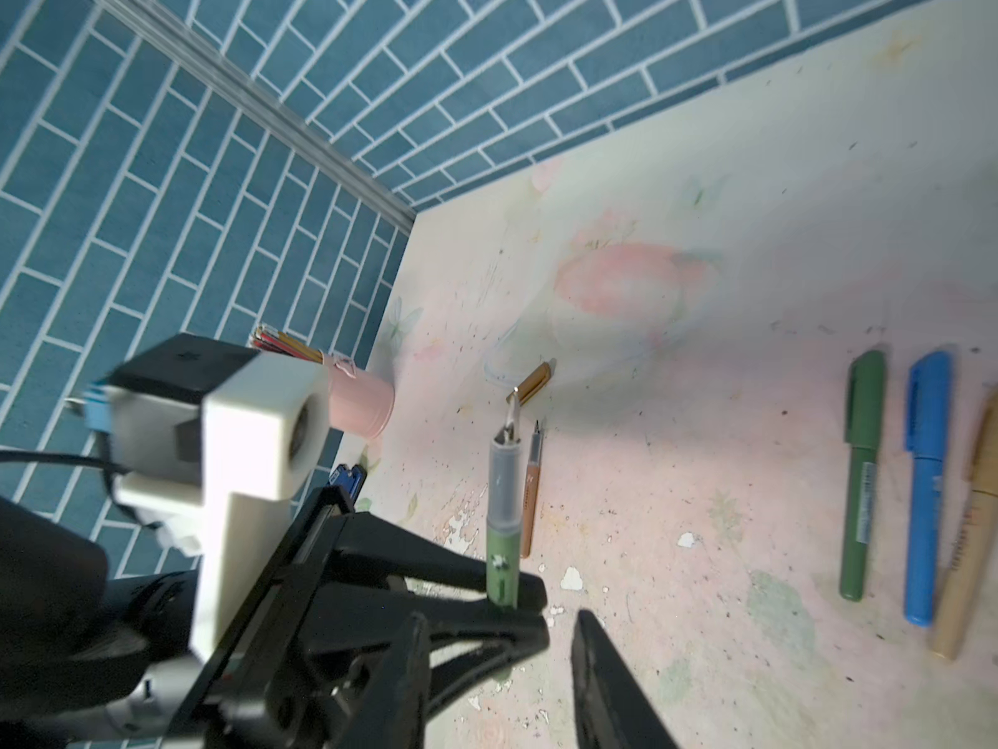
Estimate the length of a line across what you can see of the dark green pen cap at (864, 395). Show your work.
Actual size ≈ 5.6 cm
Endpoints: (860, 447), (869, 350)
Apparent size = √((869 - 860)² + (447 - 350)²) = 97 px
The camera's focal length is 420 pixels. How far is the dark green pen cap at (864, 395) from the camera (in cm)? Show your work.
Distance = focal length × actual size / apparent size = 420 × 5.6 / 97 = 24.2 cm
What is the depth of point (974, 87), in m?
0.273
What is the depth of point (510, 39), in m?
0.445
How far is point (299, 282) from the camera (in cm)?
69.2
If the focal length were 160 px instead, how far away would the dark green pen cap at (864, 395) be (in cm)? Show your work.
Distance = focal length × actual size / apparent size = 160 × 5.6 / 97 = 9.2 cm
